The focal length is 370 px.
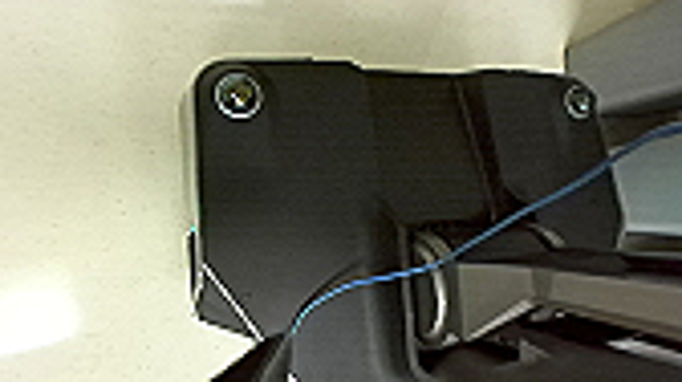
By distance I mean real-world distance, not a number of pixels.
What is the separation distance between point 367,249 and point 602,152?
0.454m

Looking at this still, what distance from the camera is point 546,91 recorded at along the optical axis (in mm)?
591

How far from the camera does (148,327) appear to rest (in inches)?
25.54

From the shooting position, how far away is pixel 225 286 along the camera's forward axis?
1.337 ft

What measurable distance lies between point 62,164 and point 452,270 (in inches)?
26.05

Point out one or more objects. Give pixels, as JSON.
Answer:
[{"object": "thin blue wire", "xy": [489, 229]}]

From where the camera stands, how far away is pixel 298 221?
17.23 inches

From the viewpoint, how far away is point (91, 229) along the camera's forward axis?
639 millimetres

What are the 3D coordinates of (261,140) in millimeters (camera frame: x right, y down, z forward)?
(-96, -62, 447)

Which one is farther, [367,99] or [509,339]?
[367,99]

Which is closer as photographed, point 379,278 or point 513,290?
point 513,290

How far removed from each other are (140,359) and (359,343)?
1.469 feet

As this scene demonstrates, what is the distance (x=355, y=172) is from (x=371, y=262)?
11.2cm

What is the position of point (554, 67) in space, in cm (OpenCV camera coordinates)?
(56.9, -33.1, 98.2)

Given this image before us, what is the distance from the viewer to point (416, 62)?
85.8 cm

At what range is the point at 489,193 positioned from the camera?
1.797 feet

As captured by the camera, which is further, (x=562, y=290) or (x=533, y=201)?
(x=533, y=201)

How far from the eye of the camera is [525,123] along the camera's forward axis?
567mm
